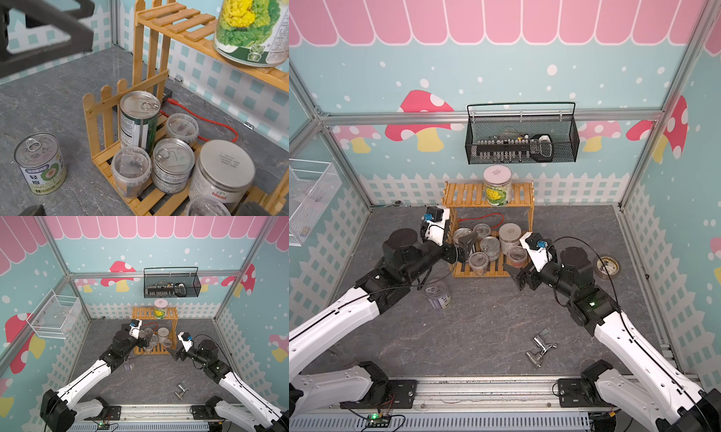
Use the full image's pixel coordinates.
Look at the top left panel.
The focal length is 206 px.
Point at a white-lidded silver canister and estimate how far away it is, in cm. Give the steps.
Position in the image: (223, 172)
Opposite edges: (216, 199), (232, 143)
Apparent size = √((232 - 216)² + (199 - 143)²) = 58 px
True size ≈ 9.1 cm
Depth = focal length × true size / apparent size = 206 × 9.1 / 58 = 32.3 cm
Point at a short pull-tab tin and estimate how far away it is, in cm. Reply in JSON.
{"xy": [173, 162], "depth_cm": 37.1}
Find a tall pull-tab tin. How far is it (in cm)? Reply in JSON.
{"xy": [139, 119], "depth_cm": 36.1}
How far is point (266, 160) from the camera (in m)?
0.489
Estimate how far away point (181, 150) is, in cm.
39.1
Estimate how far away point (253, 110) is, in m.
0.587
